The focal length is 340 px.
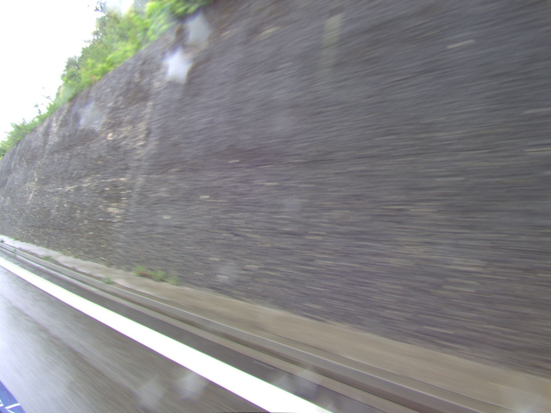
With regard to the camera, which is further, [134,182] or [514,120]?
[134,182]

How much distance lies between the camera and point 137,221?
750cm

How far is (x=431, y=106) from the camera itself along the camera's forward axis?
3878 mm

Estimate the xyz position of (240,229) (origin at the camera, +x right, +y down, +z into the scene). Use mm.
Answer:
(-552, 340, 5337)

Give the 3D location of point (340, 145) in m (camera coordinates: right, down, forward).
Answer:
(0.84, -0.77, 4.51)

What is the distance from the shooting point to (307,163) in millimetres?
4816

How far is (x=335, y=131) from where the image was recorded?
4.64 meters

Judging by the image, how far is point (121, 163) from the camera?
894 centimetres

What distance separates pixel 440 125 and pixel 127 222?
6761mm

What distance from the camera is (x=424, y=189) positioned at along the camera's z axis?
3780mm

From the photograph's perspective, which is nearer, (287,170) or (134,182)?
(287,170)

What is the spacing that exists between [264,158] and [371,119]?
5.70 feet

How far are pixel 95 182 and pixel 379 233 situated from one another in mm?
8779

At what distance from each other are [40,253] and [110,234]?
4.47 m

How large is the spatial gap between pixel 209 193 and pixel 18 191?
17275mm

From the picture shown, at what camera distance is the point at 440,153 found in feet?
12.2

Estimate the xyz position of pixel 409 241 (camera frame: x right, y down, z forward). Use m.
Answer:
(1.43, 0.36, 3.76)

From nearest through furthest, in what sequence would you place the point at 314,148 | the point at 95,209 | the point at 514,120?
the point at 514,120 → the point at 314,148 → the point at 95,209

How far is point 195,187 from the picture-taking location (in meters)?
6.42

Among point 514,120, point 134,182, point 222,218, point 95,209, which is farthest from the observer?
point 95,209

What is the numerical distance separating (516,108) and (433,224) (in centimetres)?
128

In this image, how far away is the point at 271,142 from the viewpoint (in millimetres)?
5393
